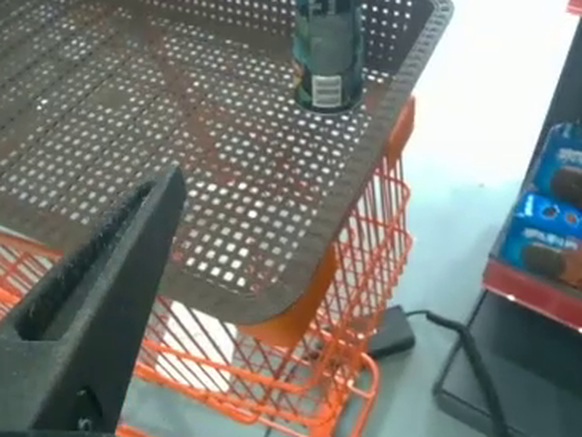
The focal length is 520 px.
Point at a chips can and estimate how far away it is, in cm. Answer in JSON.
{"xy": [323, 20], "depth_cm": 37.8}
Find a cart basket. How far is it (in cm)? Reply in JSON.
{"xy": [27, 100], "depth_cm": 46.5}
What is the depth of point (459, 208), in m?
1.339
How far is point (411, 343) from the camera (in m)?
1.065
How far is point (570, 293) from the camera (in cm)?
66.1
